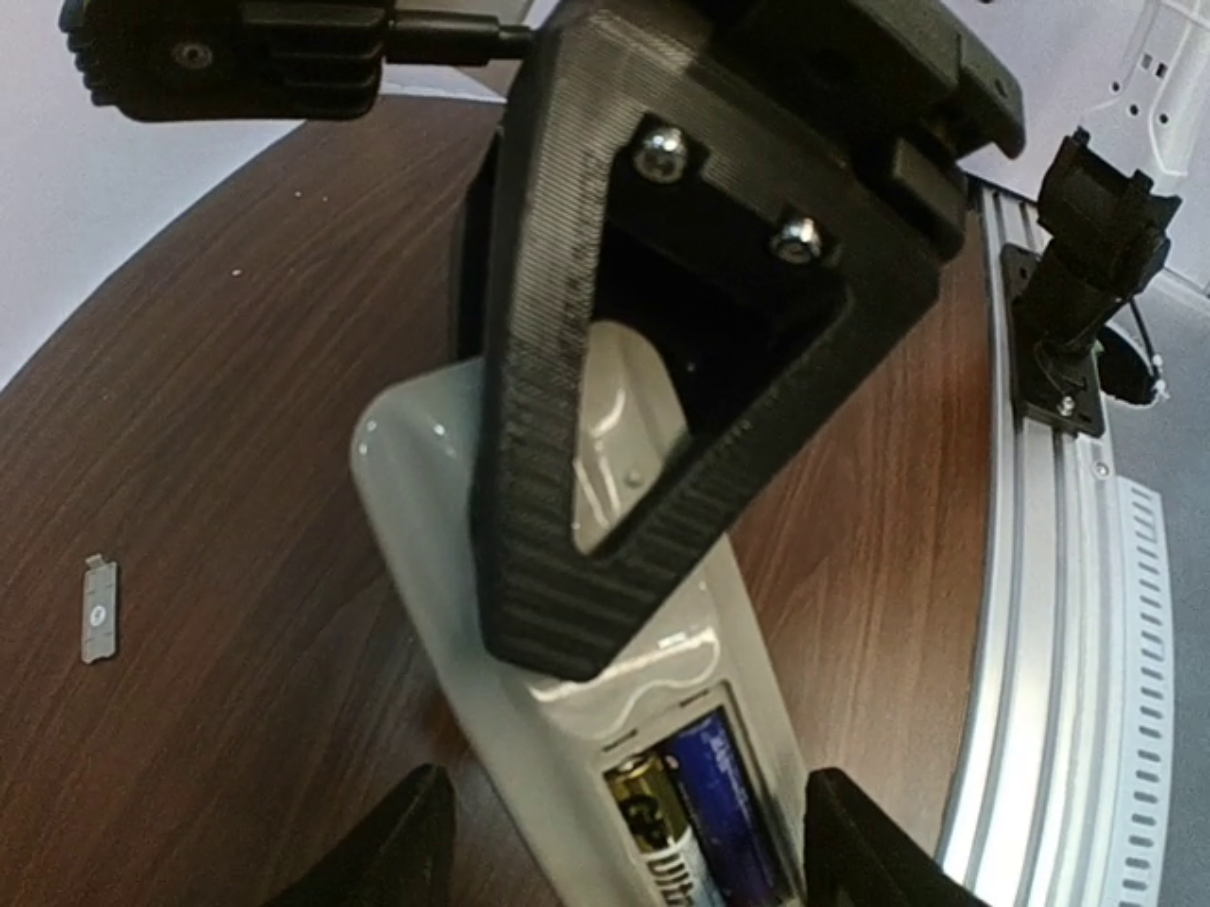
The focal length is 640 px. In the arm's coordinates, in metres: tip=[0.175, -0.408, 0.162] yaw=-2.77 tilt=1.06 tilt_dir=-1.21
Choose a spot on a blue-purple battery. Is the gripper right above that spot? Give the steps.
Blue-purple battery: at (704, 760)
Going straight down, the gripper lands at: (627, 802)
Error right in the picture ≈ 0.011 m
Error up in the picture ≈ 0.005 m
Picture right, in the arm's axes = (cos(yaw), sin(yaw)) = (cos(-2.77), sin(-2.77)) = (-0.932, -0.363)
Picture up, in the arm's axes = (-sin(yaw), cos(yaw)) = (0.363, -0.932)
Move = error right × picture right + error up × picture up = 0.011 × (-0.932, -0.363) + 0.005 × (0.363, -0.932) = (-0.008, -0.009) m
Target = tip + move = (0.175, -0.408) + (-0.008, -0.009) = (0.167, -0.417) m
Distance to move = √((-0.008)² + (-0.009)²) = 0.012 m
Lined up (within 0.02 m)? 0.012 < 0.02, so yes
